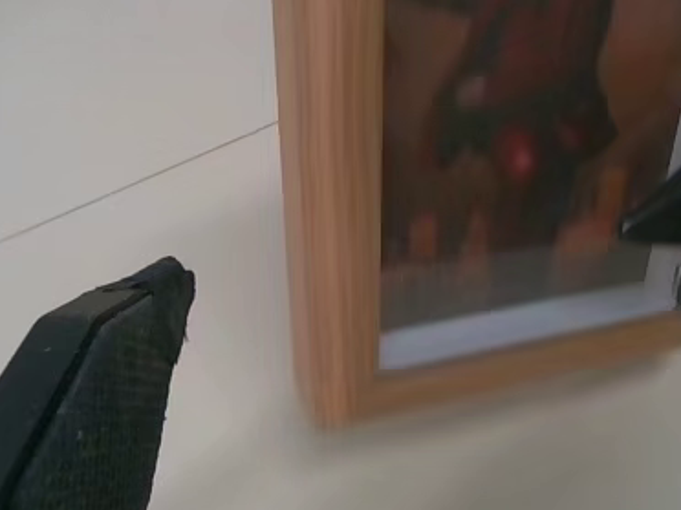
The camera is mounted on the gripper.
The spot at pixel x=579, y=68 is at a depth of 0.145m.
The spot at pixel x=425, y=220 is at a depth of 0.153m.
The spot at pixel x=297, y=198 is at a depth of 0.142m.
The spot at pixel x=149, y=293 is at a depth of 0.090m.
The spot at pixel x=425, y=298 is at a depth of 0.163m.
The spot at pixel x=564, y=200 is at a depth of 0.159m.
